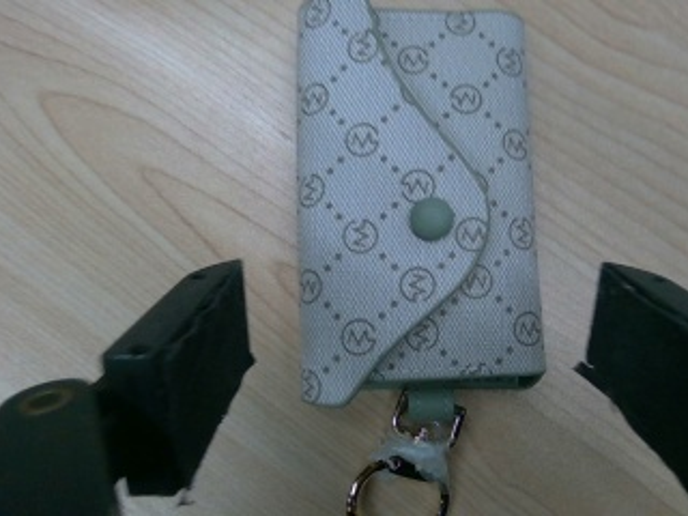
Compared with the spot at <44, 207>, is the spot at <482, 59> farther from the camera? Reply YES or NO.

NO

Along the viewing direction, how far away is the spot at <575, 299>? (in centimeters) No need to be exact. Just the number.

14

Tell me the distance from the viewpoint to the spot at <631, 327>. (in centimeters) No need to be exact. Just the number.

8

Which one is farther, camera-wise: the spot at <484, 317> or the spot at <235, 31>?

spot at <235, 31>

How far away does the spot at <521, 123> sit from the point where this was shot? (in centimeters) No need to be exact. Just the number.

12

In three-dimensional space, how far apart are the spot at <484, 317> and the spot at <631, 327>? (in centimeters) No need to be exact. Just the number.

4

